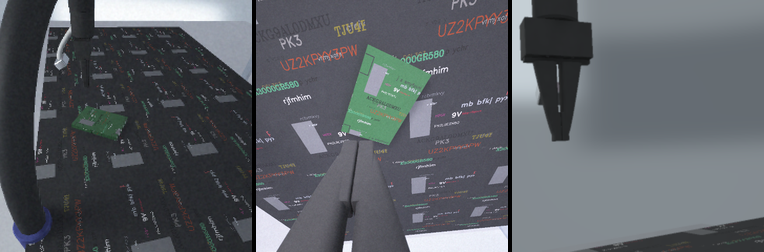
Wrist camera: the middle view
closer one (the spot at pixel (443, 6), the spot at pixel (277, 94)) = spot at pixel (443, 6)
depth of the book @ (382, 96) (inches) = 9.8
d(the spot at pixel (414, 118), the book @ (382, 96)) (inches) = 4.1
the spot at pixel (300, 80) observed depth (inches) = 9.1
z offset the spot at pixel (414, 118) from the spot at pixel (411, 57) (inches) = 2.9
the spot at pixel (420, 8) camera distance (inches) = 7.7
